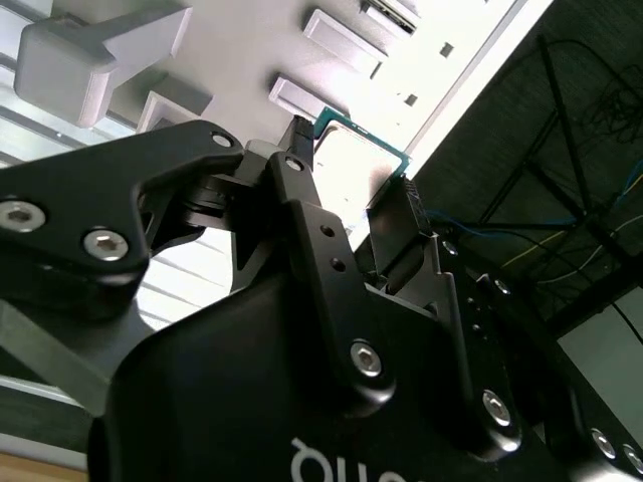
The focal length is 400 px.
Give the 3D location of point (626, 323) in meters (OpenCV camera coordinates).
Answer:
(0.835, 0.229, 1.070)

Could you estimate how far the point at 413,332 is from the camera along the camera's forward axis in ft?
0.30

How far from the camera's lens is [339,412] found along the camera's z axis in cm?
6.4

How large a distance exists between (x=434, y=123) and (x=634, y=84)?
1.17m

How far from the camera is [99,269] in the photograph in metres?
0.06

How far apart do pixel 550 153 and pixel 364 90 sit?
44.41 inches

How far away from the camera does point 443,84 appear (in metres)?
0.29

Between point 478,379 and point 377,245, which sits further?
point 377,245

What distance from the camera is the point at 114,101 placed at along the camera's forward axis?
28.6 cm

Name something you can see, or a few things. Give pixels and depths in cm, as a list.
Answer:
- pale tray (241, 49): 26.5 cm
- cpu (356, 150): 14.7 cm

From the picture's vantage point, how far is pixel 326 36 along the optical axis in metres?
0.25

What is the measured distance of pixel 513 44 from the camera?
27.0cm

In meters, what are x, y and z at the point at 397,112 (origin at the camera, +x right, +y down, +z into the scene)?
(0.059, -0.095, 0.299)

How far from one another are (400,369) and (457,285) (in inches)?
1.39

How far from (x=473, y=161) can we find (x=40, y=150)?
3.778 feet

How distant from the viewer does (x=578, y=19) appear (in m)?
1.00

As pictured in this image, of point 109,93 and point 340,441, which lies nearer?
point 340,441

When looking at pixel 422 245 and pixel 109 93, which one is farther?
pixel 109 93
